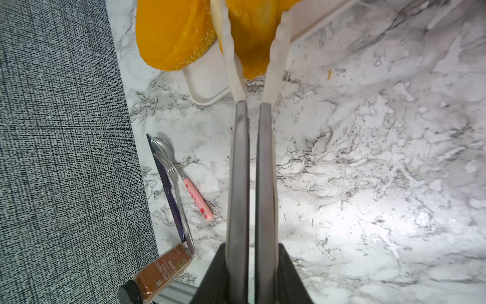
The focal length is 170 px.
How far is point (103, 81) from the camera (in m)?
0.40
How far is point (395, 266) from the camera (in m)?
0.18
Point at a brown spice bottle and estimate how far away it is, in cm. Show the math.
Location: (150, 280)
Endpoints: (145, 266), (163, 288)
Apparent size = √((163 − 145)² + (288 − 266)²) = 28 px
Physical size ≈ 4.4 cm
Depth = focal length × physical size ÷ apparent size = 170 × 4.4 ÷ 28 = 26.7 cm
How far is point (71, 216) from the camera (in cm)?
32.5
